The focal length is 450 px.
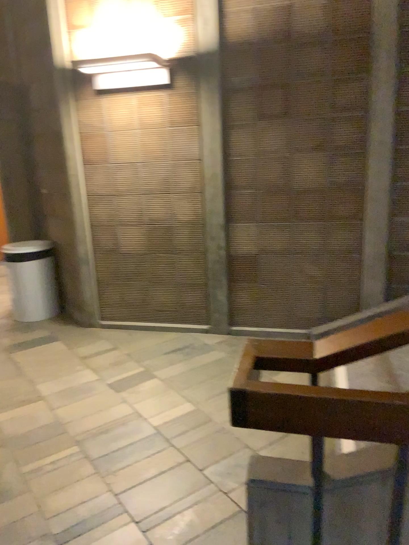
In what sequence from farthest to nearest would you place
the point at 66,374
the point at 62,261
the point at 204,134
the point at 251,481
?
the point at 62,261
the point at 204,134
the point at 66,374
the point at 251,481

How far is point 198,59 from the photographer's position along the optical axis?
3338 mm

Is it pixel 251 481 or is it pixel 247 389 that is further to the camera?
pixel 251 481

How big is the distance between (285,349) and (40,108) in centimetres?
382

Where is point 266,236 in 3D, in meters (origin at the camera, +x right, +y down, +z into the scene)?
(0.49, -0.24, 3.56)

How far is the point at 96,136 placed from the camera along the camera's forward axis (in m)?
3.70

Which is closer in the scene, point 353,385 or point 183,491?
point 183,491

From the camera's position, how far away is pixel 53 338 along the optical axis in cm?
396

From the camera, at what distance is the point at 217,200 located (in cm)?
358

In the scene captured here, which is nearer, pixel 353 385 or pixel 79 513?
pixel 79 513

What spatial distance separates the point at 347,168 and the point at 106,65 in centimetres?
195

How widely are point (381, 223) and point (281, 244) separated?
0.74 meters

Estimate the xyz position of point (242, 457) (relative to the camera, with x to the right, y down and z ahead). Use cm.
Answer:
(20, 97, 230)

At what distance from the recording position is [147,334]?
12.9 feet

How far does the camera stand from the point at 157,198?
3.70m

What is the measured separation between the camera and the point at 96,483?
2156mm

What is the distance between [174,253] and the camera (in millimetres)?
3795

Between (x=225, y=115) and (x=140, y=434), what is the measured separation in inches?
91.4

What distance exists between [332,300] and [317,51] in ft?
5.96

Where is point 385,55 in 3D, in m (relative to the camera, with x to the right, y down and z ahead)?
(1.21, -1.41, 3.02)

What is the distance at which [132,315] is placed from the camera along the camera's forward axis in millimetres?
4039

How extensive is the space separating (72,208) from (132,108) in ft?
3.39

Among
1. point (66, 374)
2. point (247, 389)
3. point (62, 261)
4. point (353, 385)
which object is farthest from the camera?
point (62, 261)
